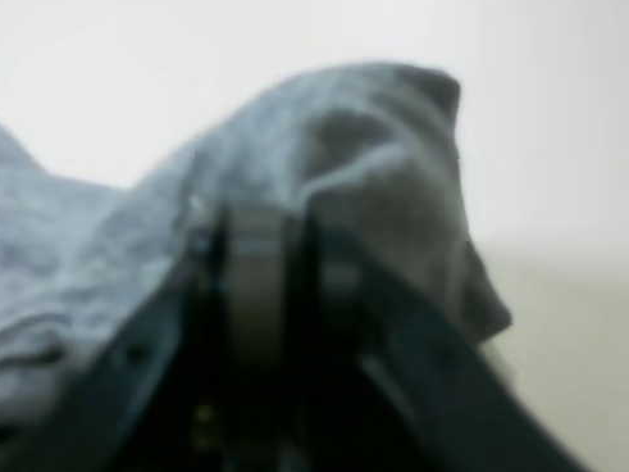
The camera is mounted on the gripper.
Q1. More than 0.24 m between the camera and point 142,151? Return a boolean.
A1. True

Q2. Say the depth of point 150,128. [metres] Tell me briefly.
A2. From the lens, point 150,128 is about 0.329 m away.

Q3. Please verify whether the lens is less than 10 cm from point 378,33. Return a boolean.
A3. False

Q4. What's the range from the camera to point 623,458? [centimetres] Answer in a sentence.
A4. From where the picture was taken, point 623,458 is about 21.4 cm away.

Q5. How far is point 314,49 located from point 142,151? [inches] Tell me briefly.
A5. Straight-line distance, point 314,49 to point 142,151: 3.7 in.

